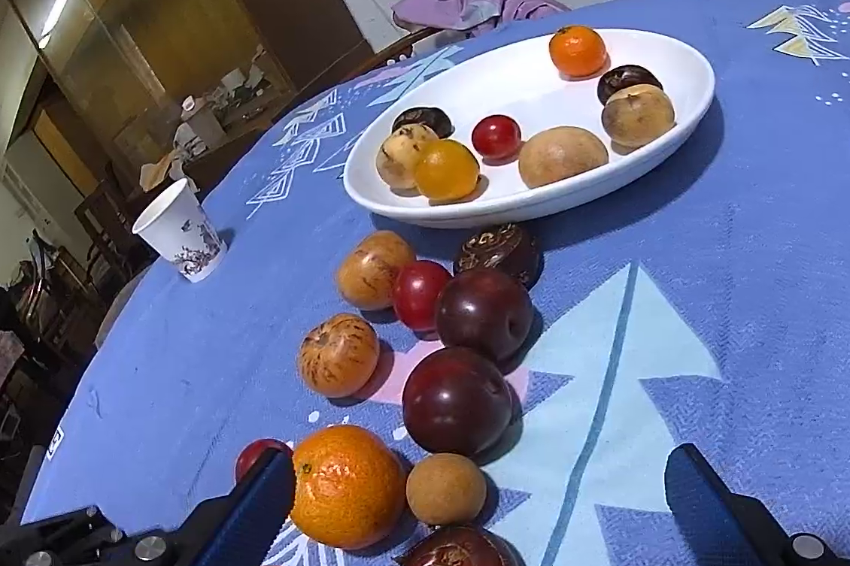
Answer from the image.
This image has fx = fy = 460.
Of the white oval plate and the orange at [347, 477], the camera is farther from the white oval plate.
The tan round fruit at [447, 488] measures 0.03 meters across.
